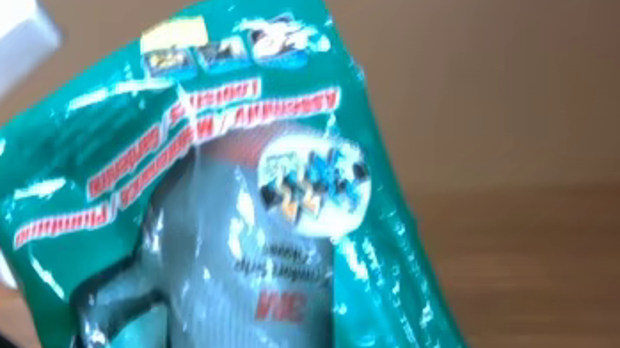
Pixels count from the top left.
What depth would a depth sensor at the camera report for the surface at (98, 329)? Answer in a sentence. The camera is separated from the surface at (98, 329) by 145 millimeters.
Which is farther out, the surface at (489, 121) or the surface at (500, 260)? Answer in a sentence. Between the surface at (489, 121) and the surface at (500, 260), the object deeper in the scene is the surface at (489, 121).
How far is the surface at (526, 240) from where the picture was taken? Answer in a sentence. The distance between the lens and the surface at (526, 240) is 554 millimeters.
